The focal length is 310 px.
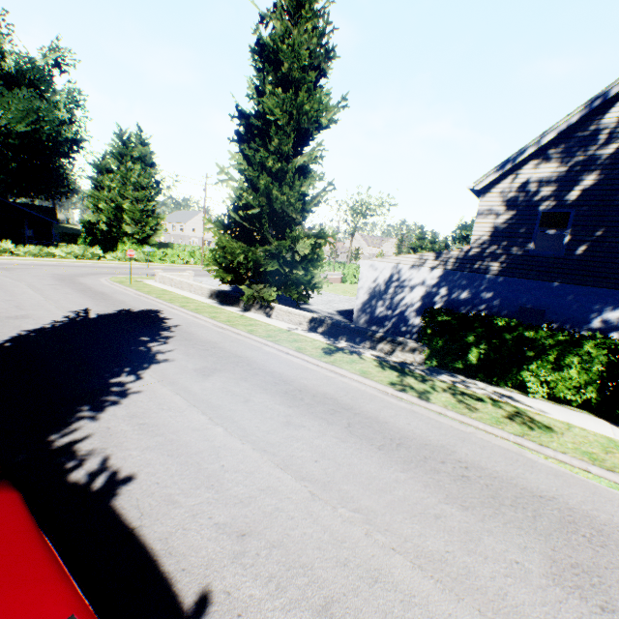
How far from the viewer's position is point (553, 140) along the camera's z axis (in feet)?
36.1

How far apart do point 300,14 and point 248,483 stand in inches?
759

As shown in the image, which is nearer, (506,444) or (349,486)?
(349,486)

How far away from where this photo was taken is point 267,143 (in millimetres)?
14727

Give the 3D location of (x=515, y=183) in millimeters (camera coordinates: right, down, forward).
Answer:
(7834, -4811, 11797)

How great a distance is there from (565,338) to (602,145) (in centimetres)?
683

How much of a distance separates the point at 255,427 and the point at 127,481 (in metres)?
2.32

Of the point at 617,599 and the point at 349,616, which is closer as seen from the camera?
the point at 349,616

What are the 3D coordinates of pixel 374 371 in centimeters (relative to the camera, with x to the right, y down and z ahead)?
(206, 197, 979)

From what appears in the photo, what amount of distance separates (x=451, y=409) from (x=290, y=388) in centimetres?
410

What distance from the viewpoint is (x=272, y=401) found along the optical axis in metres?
7.32

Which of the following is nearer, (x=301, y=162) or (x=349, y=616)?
(x=349, y=616)

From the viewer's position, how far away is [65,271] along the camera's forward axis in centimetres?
2377

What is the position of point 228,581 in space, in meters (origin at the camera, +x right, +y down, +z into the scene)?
(-0.87, 2.92, 3.32)

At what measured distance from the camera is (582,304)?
10812 millimetres

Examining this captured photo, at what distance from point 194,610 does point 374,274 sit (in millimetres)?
14270

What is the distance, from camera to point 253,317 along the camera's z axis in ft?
50.3

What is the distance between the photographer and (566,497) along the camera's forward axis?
5.25 metres

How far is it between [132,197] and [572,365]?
172 feet

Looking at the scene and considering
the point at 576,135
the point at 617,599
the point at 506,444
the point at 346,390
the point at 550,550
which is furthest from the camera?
the point at 576,135

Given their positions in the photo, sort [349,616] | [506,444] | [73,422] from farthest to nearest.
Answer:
[506,444]
[73,422]
[349,616]

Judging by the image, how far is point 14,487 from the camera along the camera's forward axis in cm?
234

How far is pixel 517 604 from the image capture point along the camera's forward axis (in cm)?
344
